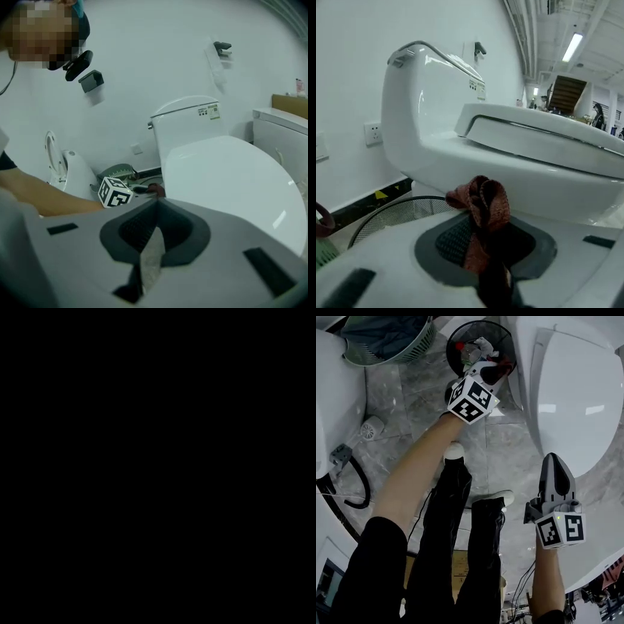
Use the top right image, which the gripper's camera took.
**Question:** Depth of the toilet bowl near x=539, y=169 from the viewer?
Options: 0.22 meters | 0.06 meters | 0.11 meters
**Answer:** 0.11 meters

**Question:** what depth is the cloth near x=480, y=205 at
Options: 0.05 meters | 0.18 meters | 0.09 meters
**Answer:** 0.09 meters

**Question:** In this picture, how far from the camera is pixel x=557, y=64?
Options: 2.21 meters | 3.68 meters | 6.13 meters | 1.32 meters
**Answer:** 2.21 meters

